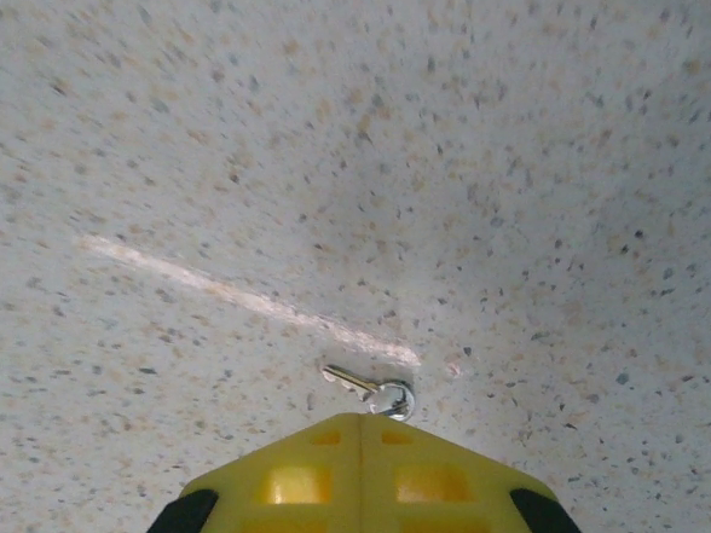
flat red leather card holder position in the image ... no flat red leather card holder in view
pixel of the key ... x=371, y=389
